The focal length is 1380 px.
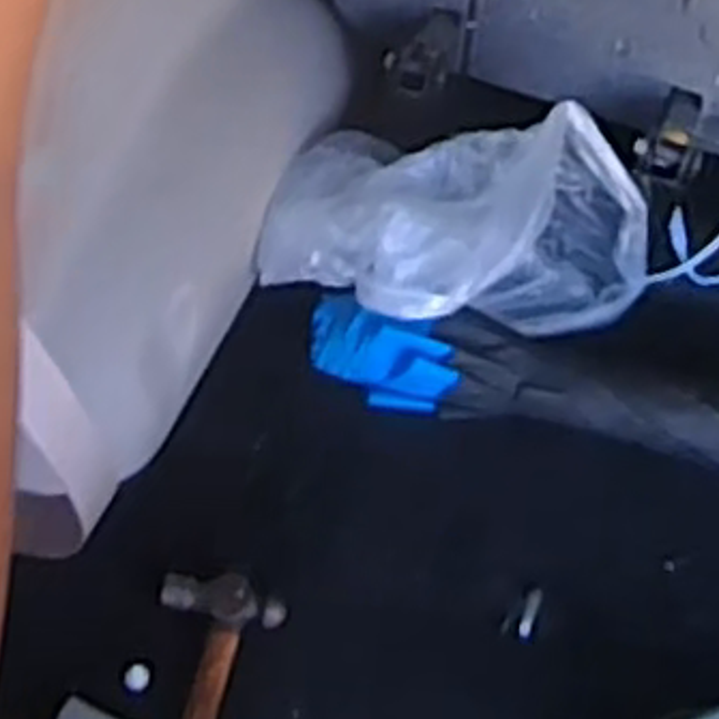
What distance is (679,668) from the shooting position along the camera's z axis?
3.749 ft

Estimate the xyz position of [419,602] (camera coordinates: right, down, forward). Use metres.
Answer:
(0.048, 0.197, 1.141)

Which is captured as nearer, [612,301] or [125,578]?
[125,578]

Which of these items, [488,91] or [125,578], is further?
[488,91]

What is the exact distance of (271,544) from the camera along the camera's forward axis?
1.139 m

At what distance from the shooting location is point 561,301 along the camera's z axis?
129.2 centimetres

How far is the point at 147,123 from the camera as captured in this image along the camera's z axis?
107.5cm

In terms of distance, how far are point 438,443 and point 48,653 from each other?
0.384 meters

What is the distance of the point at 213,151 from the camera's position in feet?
3.830

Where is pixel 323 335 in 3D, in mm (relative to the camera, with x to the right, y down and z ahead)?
(-32, -21, 1213)

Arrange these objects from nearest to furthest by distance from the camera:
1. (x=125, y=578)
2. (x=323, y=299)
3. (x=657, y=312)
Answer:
(x=125, y=578)
(x=323, y=299)
(x=657, y=312)

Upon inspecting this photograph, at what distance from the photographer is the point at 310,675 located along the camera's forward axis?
1.073 metres

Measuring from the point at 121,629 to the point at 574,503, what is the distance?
40.4 cm

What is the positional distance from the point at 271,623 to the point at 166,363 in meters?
0.229

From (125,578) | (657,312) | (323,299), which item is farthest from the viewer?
(657,312)

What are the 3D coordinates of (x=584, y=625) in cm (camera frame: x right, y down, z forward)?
(18.4, 21.7, 115.3)

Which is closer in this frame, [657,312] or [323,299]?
[323,299]

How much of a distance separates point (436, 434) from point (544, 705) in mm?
250

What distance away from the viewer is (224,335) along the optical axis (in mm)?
1214

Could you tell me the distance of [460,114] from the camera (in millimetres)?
1313

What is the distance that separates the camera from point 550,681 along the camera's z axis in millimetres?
1119

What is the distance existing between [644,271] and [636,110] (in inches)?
6.70

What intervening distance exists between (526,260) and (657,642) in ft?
1.112
